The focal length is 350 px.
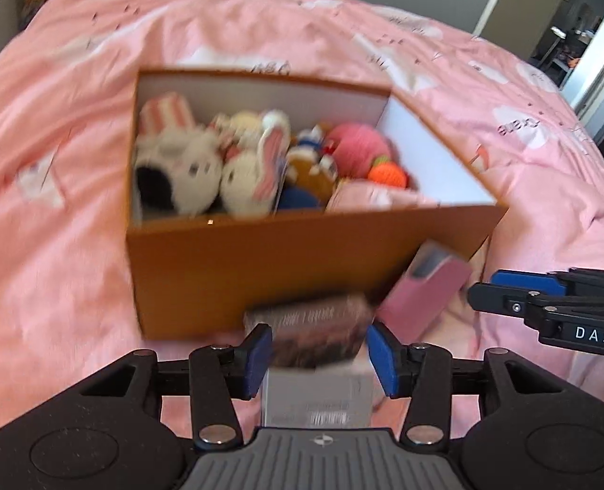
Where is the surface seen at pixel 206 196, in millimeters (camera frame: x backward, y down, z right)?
(-299, -42, -84)

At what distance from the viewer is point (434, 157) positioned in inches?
13.76

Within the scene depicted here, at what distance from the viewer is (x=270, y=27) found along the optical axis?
50.8 cm

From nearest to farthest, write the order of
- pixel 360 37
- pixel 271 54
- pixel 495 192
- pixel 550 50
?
1. pixel 495 192
2. pixel 271 54
3. pixel 360 37
4. pixel 550 50

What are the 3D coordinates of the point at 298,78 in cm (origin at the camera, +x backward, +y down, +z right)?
(-34.7, -17.8, -0.6)

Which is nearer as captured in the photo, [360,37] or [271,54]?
[271,54]

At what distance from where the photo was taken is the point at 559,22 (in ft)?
9.88

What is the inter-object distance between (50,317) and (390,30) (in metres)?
0.90

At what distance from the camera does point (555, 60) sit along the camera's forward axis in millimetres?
3208

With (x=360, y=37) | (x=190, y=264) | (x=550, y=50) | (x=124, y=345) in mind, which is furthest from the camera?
(x=550, y=50)

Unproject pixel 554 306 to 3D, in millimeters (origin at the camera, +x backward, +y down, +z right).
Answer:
(-152, 33, 135)

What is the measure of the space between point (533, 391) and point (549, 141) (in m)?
0.60

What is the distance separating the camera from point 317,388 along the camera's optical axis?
23.9cm

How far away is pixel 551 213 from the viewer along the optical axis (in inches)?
12.19

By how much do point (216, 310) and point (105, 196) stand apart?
0.17 metres

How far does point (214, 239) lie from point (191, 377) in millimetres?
101

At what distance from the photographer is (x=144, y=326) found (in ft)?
0.71

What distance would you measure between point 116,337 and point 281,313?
126mm

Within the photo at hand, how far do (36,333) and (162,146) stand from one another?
18.6cm

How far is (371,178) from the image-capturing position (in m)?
0.37

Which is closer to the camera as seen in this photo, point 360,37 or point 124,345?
point 124,345

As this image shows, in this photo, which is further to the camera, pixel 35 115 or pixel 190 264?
pixel 35 115

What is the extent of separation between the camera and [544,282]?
20.8 centimetres
